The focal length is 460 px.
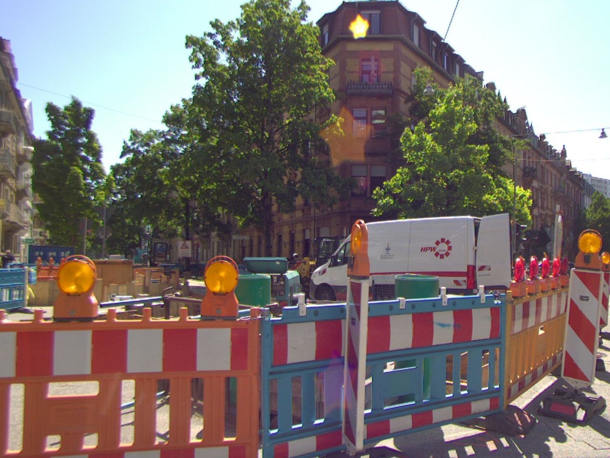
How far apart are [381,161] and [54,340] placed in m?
23.8

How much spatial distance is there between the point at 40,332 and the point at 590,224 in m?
82.6

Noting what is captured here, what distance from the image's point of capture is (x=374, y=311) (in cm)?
322

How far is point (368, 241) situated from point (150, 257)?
31364 mm

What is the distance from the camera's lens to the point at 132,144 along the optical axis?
46445 mm

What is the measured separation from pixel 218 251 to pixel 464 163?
1635 inches

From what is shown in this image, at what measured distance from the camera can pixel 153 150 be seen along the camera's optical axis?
46.3 meters

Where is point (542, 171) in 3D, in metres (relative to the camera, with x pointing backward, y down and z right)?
(-62.85, -7.94, 33.72)

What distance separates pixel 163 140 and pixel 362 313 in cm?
4952

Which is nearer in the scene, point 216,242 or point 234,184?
point 234,184

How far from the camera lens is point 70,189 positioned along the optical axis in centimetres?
3407

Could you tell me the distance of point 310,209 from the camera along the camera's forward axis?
3522cm

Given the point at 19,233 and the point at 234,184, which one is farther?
the point at 19,233

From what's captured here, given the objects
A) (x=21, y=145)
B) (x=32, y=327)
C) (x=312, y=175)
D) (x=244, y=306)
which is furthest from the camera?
(x=21, y=145)

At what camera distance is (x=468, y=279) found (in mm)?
11297

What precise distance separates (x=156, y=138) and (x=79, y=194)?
17.3 m

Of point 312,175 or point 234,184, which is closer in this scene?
point 312,175

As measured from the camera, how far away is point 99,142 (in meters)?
37.9

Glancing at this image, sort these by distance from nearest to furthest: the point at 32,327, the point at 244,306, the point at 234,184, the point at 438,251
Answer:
the point at 244,306, the point at 32,327, the point at 438,251, the point at 234,184

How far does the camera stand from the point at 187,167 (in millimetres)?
26282

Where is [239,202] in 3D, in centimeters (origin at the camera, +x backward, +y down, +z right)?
(-2992, -155, -396)

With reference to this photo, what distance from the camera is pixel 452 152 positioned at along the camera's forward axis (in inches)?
798

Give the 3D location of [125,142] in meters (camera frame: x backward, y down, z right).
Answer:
(-46.33, -7.76, -16.62)
